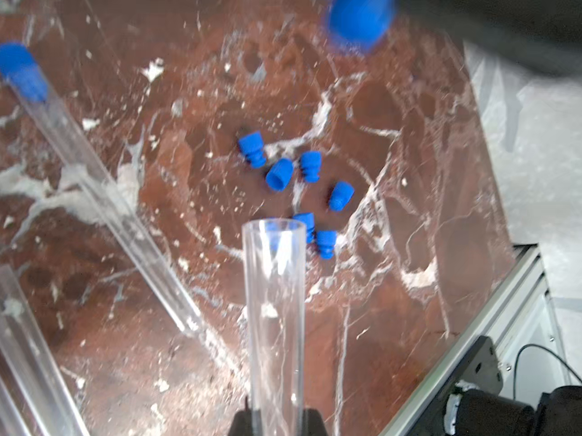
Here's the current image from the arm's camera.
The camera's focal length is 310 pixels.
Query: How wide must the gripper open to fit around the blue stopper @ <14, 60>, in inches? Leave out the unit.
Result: 0.6
